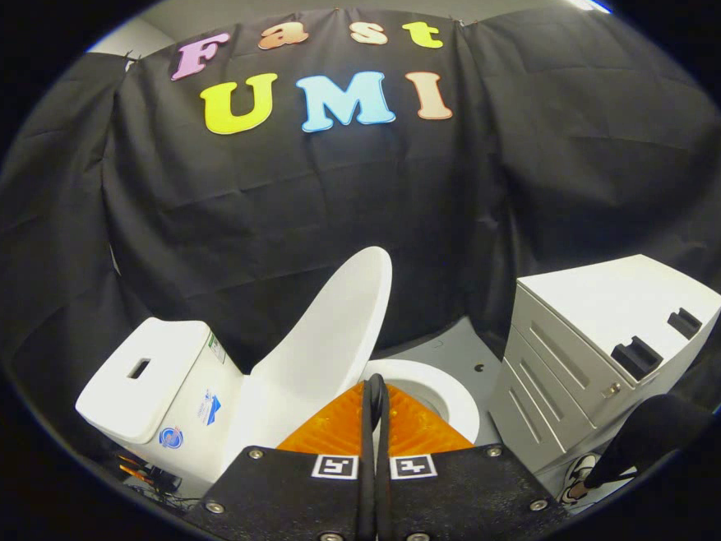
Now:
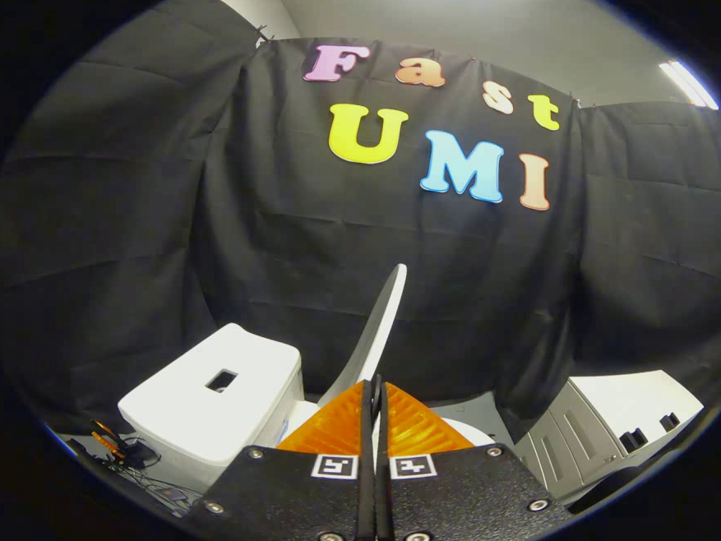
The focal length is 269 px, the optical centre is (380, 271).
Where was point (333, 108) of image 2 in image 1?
[203, 94]
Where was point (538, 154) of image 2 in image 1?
[425, 70]
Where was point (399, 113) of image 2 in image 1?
[268, 75]
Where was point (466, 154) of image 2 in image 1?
[343, 87]
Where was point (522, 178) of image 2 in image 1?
[414, 94]
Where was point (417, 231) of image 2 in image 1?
[314, 173]
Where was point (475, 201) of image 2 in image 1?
[366, 126]
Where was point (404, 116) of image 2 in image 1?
[272, 76]
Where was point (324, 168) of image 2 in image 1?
[208, 149]
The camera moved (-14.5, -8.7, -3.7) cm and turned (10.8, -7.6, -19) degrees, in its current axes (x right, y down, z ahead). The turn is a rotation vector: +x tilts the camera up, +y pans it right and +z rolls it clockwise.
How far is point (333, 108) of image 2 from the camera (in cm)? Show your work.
Match in image 1: (203, 94)
Lens distortion: too large to triangulate
Depth ≈ 97.2 cm
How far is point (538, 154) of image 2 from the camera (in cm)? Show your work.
Match in image 1: (425, 70)
Lens distortion: too large to triangulate
Depth ≈ 102.6 cm
